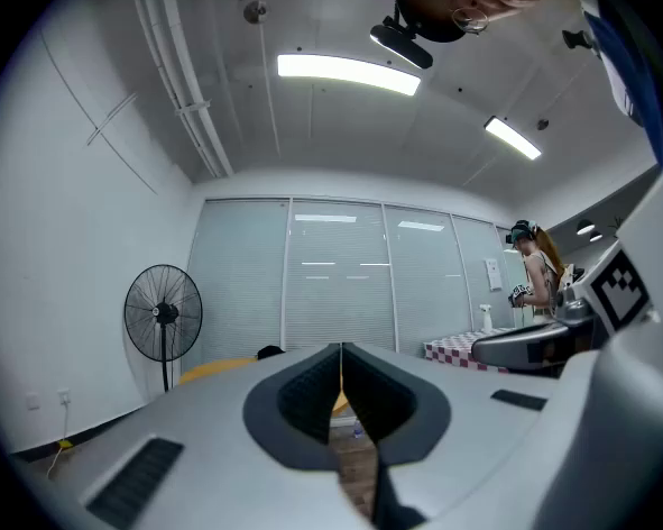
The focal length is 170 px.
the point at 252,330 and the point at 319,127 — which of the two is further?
the point at 319,127

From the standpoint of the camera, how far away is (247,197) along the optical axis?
1.769 m

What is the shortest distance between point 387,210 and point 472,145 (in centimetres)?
221.6

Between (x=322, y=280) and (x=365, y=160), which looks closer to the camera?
(x=322, y=280)

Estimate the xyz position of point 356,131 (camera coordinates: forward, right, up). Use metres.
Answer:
(2.080, 0.345, 1.956)

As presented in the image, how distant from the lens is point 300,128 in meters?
1.972

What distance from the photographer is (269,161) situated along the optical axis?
1.954 meters

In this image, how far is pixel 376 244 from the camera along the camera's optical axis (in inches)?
71.34

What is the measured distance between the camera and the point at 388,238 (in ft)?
6.054

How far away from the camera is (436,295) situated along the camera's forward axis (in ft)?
5.641

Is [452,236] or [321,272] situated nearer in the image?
[321,272]

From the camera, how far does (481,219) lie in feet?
7.042

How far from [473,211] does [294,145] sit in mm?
2989

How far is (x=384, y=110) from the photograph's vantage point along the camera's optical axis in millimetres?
1743

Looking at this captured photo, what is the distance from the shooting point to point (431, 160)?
2.366m

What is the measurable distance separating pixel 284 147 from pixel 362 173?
45.44 inches

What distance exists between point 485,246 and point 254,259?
10.377 ft

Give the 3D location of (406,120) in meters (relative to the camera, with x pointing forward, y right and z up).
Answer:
(1.855, 1.064, 2.089)

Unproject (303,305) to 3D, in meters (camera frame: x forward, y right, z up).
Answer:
(1.550, -0.263, -0.384)

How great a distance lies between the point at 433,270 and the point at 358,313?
3.467 ft

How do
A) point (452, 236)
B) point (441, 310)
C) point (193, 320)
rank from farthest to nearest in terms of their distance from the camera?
point (452, 236) > point (441, 310) > point (193, 320)

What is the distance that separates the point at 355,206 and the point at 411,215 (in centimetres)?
75.0

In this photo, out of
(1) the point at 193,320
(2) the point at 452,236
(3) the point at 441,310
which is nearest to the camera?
(1) the point at 193,320
